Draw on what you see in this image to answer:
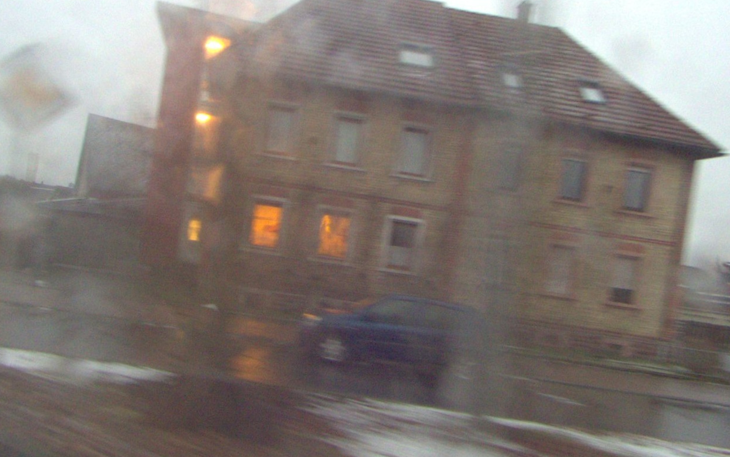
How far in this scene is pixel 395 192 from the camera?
19027 millimetres

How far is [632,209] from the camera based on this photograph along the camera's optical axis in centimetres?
605

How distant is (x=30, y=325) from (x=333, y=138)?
37.0 feet

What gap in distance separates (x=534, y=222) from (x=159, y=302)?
390 centimetres

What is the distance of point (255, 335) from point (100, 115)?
8.56 feet

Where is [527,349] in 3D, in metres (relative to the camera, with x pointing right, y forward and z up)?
(1.93, 6.87, -1.39)

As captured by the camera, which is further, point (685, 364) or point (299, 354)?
point (685, 364)

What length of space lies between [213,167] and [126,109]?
51.1 inches

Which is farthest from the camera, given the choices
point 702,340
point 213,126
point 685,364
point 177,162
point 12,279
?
point 685,364

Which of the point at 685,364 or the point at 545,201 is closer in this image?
the point at 545,201

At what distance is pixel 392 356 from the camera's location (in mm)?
10744

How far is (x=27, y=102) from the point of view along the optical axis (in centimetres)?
519

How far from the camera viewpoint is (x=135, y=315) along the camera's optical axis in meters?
5.98

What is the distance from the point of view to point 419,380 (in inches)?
422

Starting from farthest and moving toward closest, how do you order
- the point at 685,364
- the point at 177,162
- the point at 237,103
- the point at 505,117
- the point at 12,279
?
1. the point at 685,364
2. the point at 12,279
3. the point at 237,103
4. the point at 177,162
5. the point at 505,117

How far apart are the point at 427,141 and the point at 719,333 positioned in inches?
715

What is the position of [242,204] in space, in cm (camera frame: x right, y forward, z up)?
(-132, 621, 25)

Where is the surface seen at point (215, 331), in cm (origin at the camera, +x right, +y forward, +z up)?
(-164, 626, -108)

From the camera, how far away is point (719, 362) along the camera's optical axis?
16.1 m

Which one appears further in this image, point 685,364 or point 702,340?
point 685,364

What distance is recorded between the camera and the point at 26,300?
1259 cm

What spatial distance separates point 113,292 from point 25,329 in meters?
4.95

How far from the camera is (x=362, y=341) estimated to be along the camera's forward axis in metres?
10.6
